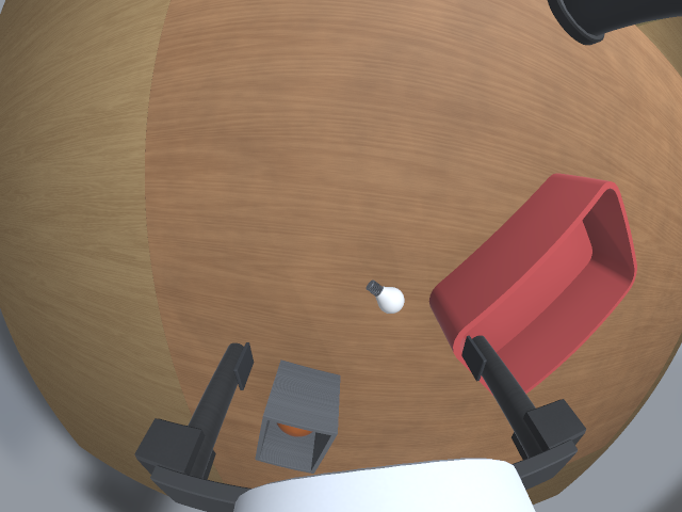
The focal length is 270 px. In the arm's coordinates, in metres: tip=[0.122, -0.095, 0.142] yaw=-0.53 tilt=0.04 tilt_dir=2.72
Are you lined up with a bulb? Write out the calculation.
Bulb: pixel (387, 297)
Where the gripper would land: (355, 257)
Error right in the image ~ 0.030 m
Error up in the image ~ -0.031 m
Image right, in the arm's axes = (cos(yaw), sin(yaw)) = (cos(-0.53), sin(-0.53)) = (0.863, -0.506)
Image up, in the arm's axes = (-sin(yaw), cos(yaw)) = (0.506, 0.863)
Move = error right * image right + error up * image up = 0.030 * (0.863, -0.506) + (-0.031) * (0.506, 0.863) = (0.010, -0.042) m
Target = tip + move = (0.122, -0.095) + (0.010, -0.042) = (0.132, -0.137) m
Length of the move = sqrt(0.010**2 + (-0.042)**2) = 0.043 m
Lined up (within 0.02 m)? 0.043 >= 0.02, so no
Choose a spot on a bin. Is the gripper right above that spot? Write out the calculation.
Bin: pixel (301, 409)
Where the gripper would land: (355, 257)
Error right in the image ~ -0.053 m
Error up in the image ~ -0.139 m
Image right, in the arm's axes = (cos(yaw), sin(yaw)) = (cos(-0.53), sin(-0.53)) = (0.863, -0.506)
Image up, in the arm's axes = (-sin(yaw), cos(yaw)) = (0.506, 0.863)
Move = error right * image right + error up * image up = -0.053 * (0.863, -0.506) + (-0.139) * (0.506, 0.863) = (-0.116, -0.093) m
Target = tip + move = (0.122, -0.095) + (-0.116, -0.093) = (0.006, -0.188) m
Length of the move = sqrt((-0.116)**2 + (-0.093)**2) = 0.149 m
Lined up (within 0.02 m)? 0.149 >= 0.02, so no
